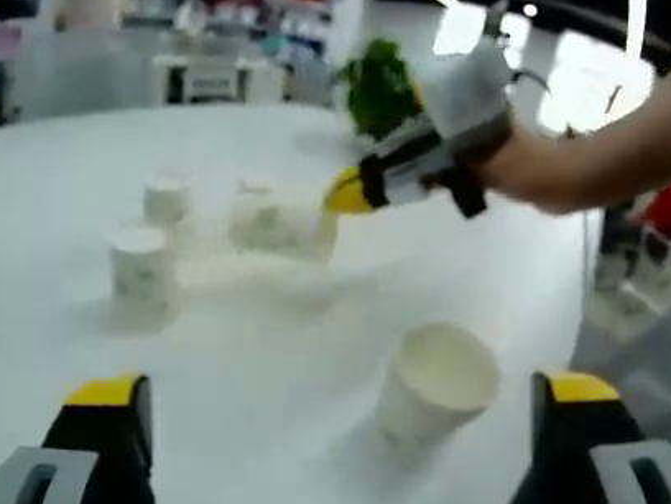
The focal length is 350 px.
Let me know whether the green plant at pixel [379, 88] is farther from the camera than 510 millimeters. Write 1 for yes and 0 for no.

1

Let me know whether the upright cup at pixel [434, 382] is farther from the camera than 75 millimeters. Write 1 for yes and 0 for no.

1

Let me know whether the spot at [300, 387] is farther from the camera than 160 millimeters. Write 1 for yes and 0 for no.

1

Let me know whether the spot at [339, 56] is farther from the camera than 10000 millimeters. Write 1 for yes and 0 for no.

0

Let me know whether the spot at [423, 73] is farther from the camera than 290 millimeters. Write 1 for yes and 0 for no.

0

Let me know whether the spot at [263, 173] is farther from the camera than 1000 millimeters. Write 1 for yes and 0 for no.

0

